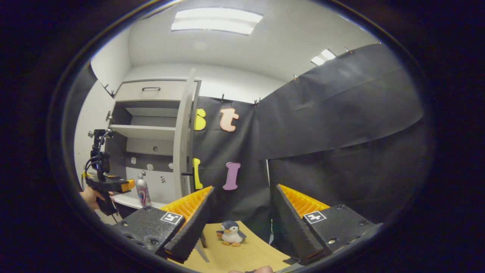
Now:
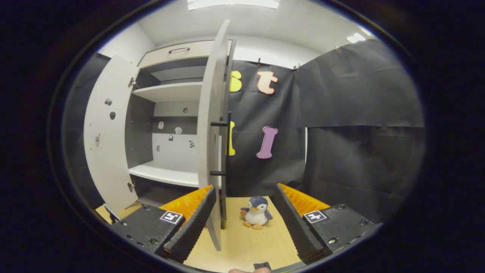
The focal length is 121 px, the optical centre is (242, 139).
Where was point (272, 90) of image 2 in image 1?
[233, 127]
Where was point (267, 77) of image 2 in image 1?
[229, 114]
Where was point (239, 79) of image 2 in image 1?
[203, 117]
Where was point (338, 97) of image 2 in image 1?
[292, 129]
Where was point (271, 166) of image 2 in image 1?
[239, 196]
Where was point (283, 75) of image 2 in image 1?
[244, 111]
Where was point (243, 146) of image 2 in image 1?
[210, 180]
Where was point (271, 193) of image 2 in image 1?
[242, 218]
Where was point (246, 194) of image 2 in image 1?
[219, 221]
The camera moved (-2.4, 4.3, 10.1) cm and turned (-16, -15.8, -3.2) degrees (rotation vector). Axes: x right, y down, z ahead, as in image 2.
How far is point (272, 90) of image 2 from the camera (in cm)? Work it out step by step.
Match in image 1: (233, 127)
Lens distortion: too large to triangulate
Depth ≈ 102.3 cm
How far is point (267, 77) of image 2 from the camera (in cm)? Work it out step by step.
Match in image 1: (229, 114)
Lens distortion: too large to triangulate
Depth ≈ 101.8 cm
